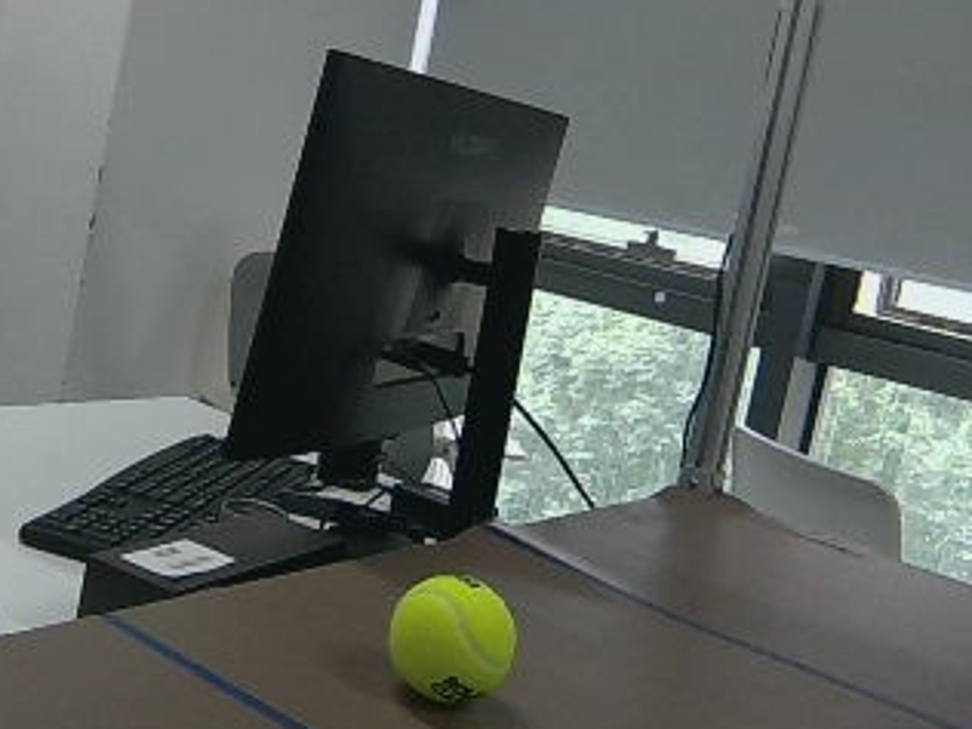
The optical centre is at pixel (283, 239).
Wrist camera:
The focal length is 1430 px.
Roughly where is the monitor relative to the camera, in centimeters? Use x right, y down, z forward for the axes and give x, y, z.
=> (10.1, 2.8, 121.6)
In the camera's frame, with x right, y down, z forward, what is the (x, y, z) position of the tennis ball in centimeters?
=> (8.8, 21.2, 75.5)
